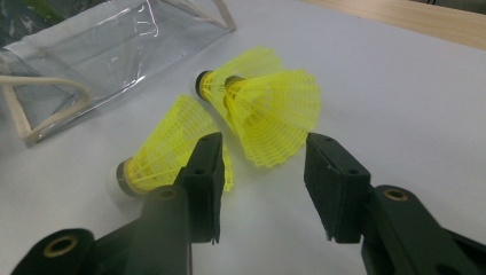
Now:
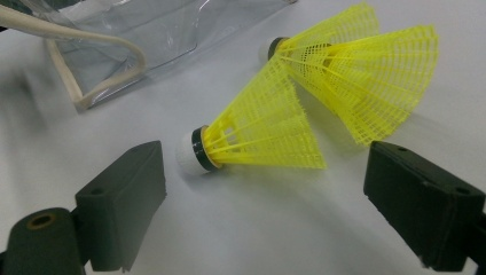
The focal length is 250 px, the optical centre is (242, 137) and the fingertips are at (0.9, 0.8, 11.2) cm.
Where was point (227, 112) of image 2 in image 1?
[144, 146]
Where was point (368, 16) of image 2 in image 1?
[270, 55]
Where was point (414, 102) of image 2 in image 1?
[312, 125]
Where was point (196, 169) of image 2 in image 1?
[124, 197]
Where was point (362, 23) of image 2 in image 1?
[267, 60]
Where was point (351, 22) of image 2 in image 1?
[258, 59]
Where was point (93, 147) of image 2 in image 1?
[38, 180]
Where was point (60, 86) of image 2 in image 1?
[10, 122]
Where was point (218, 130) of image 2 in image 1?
[137, 162]
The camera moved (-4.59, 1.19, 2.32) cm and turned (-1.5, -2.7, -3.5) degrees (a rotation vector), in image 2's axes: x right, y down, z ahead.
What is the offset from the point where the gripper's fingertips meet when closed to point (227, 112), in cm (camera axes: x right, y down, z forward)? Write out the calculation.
Same point in image 1: (144, 146)
Lens distortion: small
Without the rotation = (144, 146) rotated by (1.5, 2.7, 3.5) degrees = (157, 134)
Disparity in x = 157 - 227 = -70 px
Pixels from centre = 157 - 242 = -85 px
Depth = (focal length * move right - pixels from centre * move ahead) / disparity = (250 * (-4.59) - (-85) * 2.32) / (-70) = (-1147.5 - (-197.2)) / (-70) = -950.3 / (-70) = 13.6 cm
Right of the camera = (x - centre x) * depth / focal length = (227 - 242) * 13.6 / 250 = -0.8 cm
Down from the camera = (y - centre y) * depth / focal length = (112 - 137) * 13.6 / 250 = -1.4 cm
Offset = (right, down, depth) - fingertips = (-0.8, -1.4, 13.6) - (0.9, 0.8, 11.2) = (-1.7, -2.2, 2.4) cm
Between the fingers? no
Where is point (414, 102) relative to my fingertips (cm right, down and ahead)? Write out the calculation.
Same point in image 1: (312, 125)
Lens distortion: small
Without the rotation = (312, 125) rotated by (1.5, 2.7, 3.5) degrees = (326, 123)
Disparity in x = 326 - 414 = -88 px
Pixels from centre = 326 - 242 = 84 px
Depth = (focal length * move right - pixels from centre * move ahead) / disparity = (250 * (-4.59) - 84 * 2.32) / (-88) = (-1147.5 - 194.88) / (-88) = -1342.38 / (-88) = 15.3 cm
Right of the camera ≈ 10.7 cm
Down from the camera ≈ -2.2 cm
Offset = (right, down, depth) - fingertips = (10.7, -2.2, 15.3) - (0.9, 0.8, 11.2) = (9.8, -3.0, 4.1) cm
Between the fingers? no
